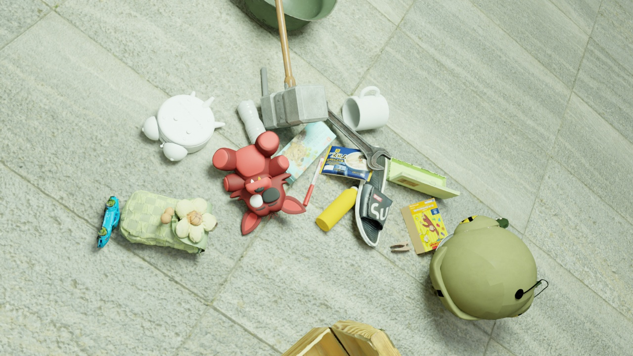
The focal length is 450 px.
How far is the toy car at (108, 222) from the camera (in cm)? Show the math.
Endpoints: (114, 196), (102, 247)
Actual span ≈ 10.5 cm
Apparent span = √((114 − 102)² + (247 − 196)²) = 52 px
Distance = focal length × actual span / apparent span = 450 × 10.5 / 52 = 90.9 cm
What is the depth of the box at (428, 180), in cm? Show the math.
Endpoints: (387, 168), (460, 193)
Actual span ≈ 20.7 cm
Apparent span = √((460 − 387)² + (193 − 168)²) = 77 px
Distance = focal length × actual span / apparent span = 450 × 20.7 / 77 = 121.0 cm
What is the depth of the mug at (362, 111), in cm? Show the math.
Endpoints: (341, 109), (389, 109)
Actual span ≈ 12.5 cm
Apparent span = 389 − 341 = 48 px
Distance = focal length × actual span / apparent span = 450 × 12.5 / 48 = 117.2 cm
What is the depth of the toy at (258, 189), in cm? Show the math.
Endpoints: (220, 148), (252, 231)
Actual span ≈ 20.0 cm
Apparent span = √((252 − 220)² + (231 − 148)²) = 89 px
Distance = focal length × actual span / apparent span = 450 × 20.0 / 89 = 101.1 cm
